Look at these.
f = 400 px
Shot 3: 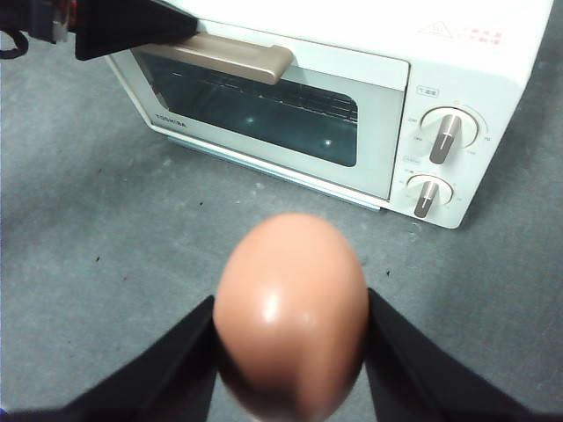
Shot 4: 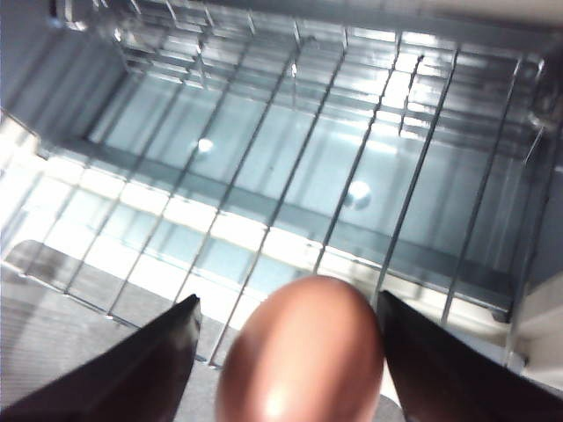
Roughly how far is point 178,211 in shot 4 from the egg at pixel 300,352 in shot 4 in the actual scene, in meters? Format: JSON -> {"estimate_m": 0.130}
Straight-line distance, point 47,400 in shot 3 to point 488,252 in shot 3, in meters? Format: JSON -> {"estimate_m": 0.428}
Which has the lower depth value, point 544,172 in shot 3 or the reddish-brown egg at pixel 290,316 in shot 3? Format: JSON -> {"estimate": "reddish-brown egg at pixel 290,316 in shot 3"}
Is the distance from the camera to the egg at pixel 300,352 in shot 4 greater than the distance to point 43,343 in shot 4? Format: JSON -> {"estimate": false}
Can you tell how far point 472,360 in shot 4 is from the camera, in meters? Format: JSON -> {"estimate_m": 0.081}
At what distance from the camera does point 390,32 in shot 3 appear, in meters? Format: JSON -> {"estimate_m": 0.245}
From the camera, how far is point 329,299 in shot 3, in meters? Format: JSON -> {"estimate_m": 0.095}
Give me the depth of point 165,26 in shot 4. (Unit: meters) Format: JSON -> {"estimate_m": 0.251}
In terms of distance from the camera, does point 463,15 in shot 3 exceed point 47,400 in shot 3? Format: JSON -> {"estimate": false}
